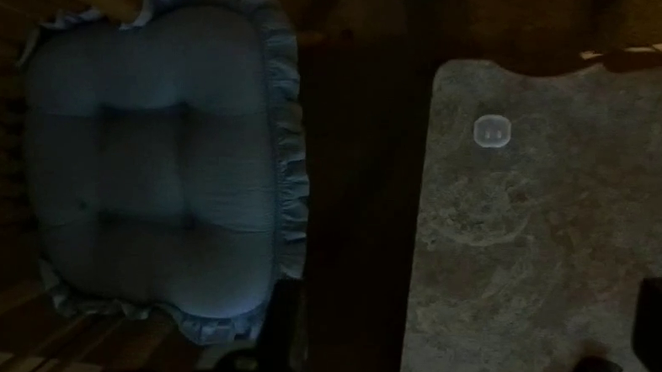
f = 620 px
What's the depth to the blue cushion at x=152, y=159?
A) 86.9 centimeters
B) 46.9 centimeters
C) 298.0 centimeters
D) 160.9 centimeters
A
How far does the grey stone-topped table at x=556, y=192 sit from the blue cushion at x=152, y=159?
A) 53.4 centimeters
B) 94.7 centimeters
A
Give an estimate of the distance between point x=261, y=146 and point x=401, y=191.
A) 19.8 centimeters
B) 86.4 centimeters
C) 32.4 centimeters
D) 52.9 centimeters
D
